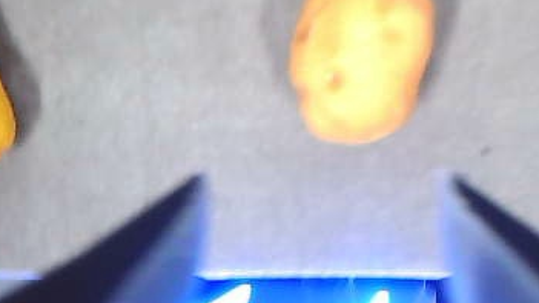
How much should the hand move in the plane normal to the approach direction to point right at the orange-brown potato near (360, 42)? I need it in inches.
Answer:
0.5in to the right and 1.2in down
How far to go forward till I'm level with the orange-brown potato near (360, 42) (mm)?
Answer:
164mm
